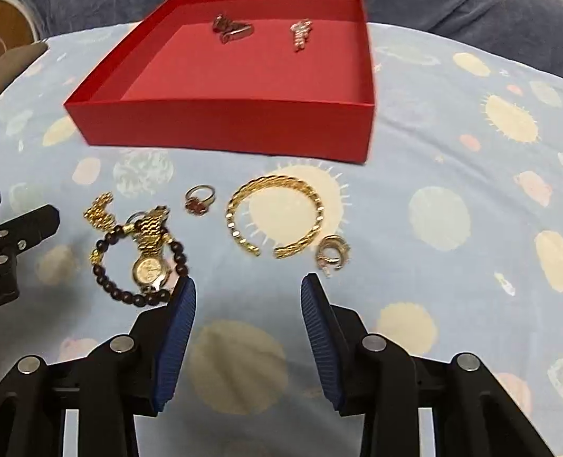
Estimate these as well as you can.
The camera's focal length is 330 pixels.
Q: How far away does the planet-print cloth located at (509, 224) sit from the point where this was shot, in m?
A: The camera is 0.188 m from the planet-print cloth located at (509, 224).
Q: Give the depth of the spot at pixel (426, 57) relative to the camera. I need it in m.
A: Estimated at 0.288 m.
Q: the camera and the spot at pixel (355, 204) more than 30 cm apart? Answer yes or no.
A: no
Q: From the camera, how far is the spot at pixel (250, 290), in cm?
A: Roughly 17.8 cm from the viewpoint.
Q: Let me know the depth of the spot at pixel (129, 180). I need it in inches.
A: 8.8 in, roughly.
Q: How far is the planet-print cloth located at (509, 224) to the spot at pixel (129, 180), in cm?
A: They're about 28.0 cm apart.
